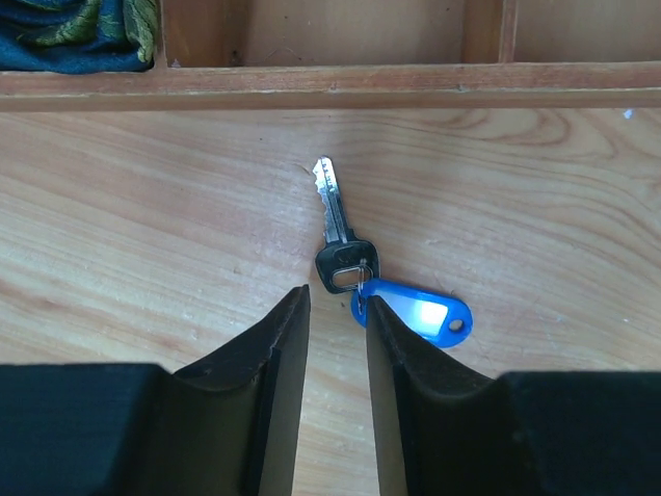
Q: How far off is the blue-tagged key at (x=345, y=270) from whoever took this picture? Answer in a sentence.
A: The camera is separated from the blue-tagged key at (x=345, y=270) by 16 cm.
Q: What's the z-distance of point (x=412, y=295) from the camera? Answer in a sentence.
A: Seen from the camera, point (x=412, y=295) lies at a depth of 16 cm.
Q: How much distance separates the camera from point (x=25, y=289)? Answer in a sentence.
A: The distance from the camera to point (x=25, y=289) comes out to 18 cm.
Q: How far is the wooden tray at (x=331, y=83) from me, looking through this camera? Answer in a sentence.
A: The range from the camera to the wooden tray at (x=331, y=83) is 10 cm.
